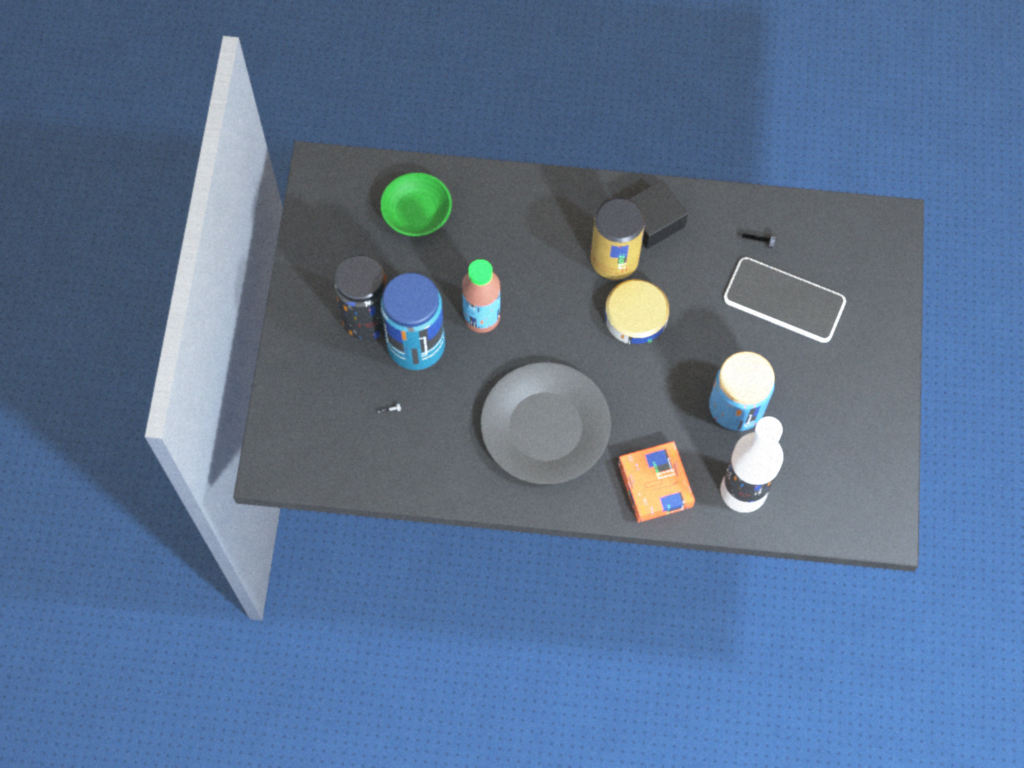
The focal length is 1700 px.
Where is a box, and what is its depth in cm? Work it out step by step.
Pixel: (656, 481)
Edge pixels: (645, 449), (667, 513)
Span in the image = √((667 − 645)² + (513 − 449)²) = 68 px
True span ≈ 9.0 cm
Depth = focal length × true span ÷ span in the image = 1700 × 9.0 ÷ 68 = 225.0 cm
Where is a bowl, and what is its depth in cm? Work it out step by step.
Pixel: (416, 204)
Edge pixels: (381, 204), (451, 204)
Span in the image = 451 − 381 = 70 px
True span ≈ 9.7 cm
Depth = focal length × true span ÷ span in the image = 1700 × 9.7 ÷ 70 = 235.6 cm
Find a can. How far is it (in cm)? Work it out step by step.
Pixel: (617, 238)
Edge pixels: (593, 234), (641, 242)
Span in the image = √((641 − 593)² + (242 − 234)²) = 49 px
True span ≈ 6.4 cm
Depth = focal length × true span ÷ span in the image = 1700 × 6.4 ÷ 49 = 222.0 cm
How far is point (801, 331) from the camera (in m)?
2.293
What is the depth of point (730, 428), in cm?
223.8
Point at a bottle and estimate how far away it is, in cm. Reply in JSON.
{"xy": [481, 297], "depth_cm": 219.9}
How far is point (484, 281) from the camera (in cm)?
217.1
